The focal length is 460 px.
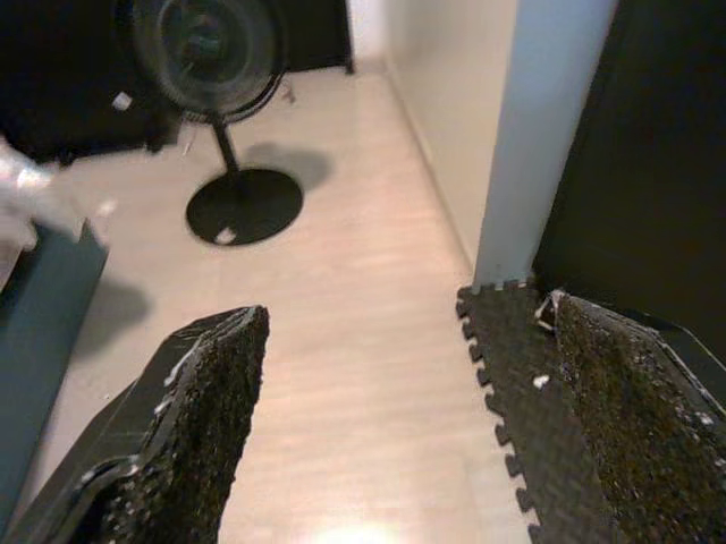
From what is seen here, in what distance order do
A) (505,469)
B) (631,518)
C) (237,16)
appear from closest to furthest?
1. (631,518)
2. (505,469)
3. (237,16)

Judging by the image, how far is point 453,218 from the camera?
110.3cm

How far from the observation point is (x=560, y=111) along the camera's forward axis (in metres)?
0.725

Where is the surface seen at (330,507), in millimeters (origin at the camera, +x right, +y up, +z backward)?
(-52, -394, -789)

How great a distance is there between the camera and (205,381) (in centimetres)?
7.4

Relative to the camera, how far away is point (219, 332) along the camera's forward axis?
0.084 m

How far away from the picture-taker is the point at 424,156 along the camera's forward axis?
1.319 metres

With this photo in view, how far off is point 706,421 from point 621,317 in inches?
0.92

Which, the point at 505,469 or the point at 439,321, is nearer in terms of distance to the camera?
the point at 505,469

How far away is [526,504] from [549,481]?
0.055 meters

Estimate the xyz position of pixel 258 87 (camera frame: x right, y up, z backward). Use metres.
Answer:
(-0.230, 0.422, -1.026)

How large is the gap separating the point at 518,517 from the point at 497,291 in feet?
1.470

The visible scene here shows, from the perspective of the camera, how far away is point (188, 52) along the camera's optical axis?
3.153ft

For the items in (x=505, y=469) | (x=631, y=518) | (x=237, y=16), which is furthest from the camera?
(x=237, y=16)

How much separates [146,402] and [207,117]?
110.6 centimetres

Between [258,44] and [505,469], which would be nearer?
[505,469]

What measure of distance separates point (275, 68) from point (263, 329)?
40.40 inches

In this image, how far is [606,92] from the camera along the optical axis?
2.163 feet

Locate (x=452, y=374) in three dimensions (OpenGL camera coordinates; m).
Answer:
(0.181, -0.195, -0.918)

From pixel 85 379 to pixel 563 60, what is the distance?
1.076 m

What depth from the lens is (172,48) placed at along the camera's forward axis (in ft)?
3.123

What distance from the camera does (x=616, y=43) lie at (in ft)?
2.017

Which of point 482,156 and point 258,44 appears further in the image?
point 258,44
